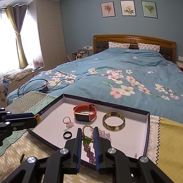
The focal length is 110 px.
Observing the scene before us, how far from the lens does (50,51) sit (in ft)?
7.979

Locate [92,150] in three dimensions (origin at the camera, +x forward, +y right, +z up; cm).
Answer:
(20.0, 0.3, -12.5)

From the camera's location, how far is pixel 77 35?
2.498 metres

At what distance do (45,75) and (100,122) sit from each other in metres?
0.955

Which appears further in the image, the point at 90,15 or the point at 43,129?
the point at 90,15

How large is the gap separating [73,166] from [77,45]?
2888 millimetres

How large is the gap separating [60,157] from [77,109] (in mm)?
256

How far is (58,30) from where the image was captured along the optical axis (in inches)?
96.60

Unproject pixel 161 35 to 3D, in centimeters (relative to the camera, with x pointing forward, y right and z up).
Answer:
(154.8, 139.6, 116.5)

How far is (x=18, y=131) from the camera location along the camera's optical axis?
9.97 inches

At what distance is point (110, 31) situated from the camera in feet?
6.766

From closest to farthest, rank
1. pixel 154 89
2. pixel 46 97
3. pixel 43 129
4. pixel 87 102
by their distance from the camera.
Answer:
pixel 43 129 → pixel 87 102 → pixel 46 97 → pixel 154 89

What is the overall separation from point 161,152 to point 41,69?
2.625 metres

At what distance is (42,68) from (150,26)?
8.458ft

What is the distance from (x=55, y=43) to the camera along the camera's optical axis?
97.45 inches

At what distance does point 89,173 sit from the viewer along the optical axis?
153 mm

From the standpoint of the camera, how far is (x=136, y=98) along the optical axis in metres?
0.503

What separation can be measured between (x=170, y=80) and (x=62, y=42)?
2.749m

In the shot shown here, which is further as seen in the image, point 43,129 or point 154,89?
point 154,89

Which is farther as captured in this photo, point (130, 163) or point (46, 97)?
point (46, 97)

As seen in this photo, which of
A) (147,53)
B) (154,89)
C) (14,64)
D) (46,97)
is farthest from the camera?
(14,64)

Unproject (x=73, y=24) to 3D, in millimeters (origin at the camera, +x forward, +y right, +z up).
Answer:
(2374, -448, 1823)

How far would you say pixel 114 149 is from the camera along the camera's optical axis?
0.248 feet
